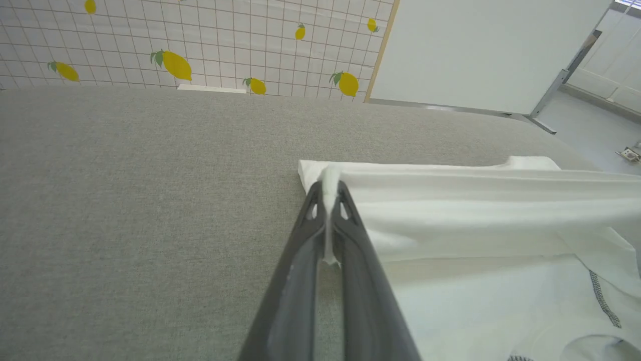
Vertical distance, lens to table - 18.4 cm
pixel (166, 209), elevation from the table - 0.0 cm
